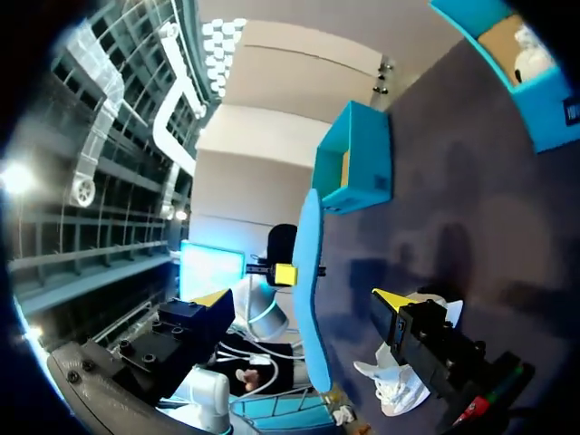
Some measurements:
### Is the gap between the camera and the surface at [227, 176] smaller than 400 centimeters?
Yes

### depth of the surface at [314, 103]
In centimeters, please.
191.7 centimeters

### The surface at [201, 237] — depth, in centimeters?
190.2 centimeters

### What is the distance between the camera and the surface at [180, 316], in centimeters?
6.3 centimeters

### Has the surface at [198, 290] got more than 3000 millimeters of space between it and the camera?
No

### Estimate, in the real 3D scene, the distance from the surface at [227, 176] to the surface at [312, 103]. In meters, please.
1.271 meters

